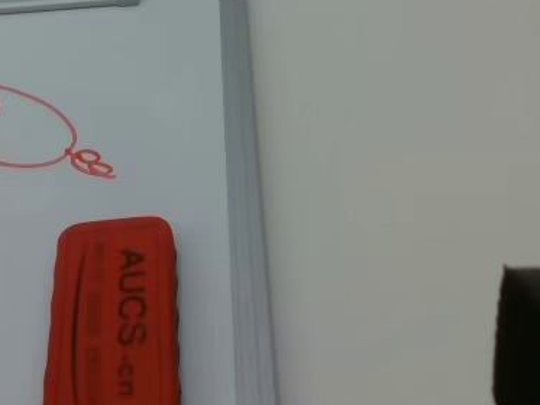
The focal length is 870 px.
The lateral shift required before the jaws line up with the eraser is 3.2 centimetres to the left.
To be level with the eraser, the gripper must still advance 20.9 centimetres.
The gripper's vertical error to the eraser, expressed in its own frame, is 16.8 centimetres down.
